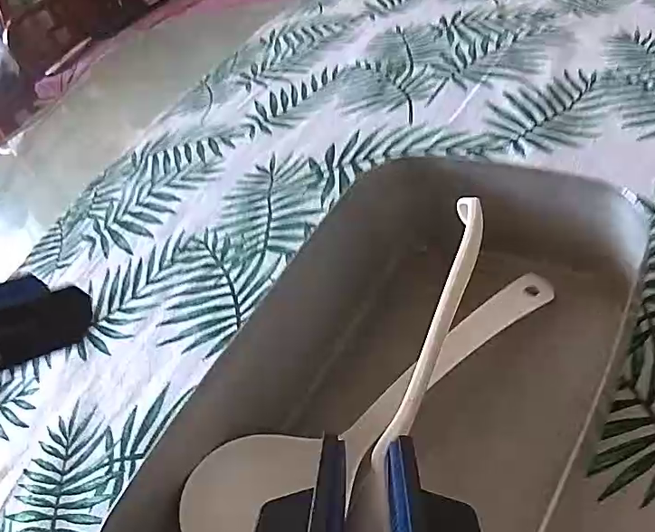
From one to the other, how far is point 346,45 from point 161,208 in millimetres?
236

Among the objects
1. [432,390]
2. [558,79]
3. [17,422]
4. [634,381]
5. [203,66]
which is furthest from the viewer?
[203,66]

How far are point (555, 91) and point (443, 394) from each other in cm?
23.0

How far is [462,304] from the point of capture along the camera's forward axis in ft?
0.76

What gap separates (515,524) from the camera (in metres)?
0.16

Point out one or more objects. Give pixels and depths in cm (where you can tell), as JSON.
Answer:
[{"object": "metal tray", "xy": [548, 395], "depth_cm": 19.1}, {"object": "white rice paddle", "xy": [226, 487], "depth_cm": 17.9}, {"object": "white spoon", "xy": [441, 321]}]

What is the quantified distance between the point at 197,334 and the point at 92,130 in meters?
0.41

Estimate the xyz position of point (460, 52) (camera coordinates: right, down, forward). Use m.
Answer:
(0.103, -0.172, 0.412)

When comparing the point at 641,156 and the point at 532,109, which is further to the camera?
the point at 532,109

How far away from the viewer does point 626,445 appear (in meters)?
0.17

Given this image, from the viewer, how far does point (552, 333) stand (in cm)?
20.9

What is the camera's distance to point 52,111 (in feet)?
2.41

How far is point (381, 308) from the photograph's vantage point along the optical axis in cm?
24.9

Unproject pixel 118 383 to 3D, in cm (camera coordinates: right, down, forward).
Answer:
(-11.3, 6.1, 28.0)

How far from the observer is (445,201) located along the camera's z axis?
23.8 cm

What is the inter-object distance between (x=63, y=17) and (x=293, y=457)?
1.81m

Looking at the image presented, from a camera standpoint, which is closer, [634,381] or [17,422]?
[634,381]

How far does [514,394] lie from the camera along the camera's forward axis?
197 millimetres
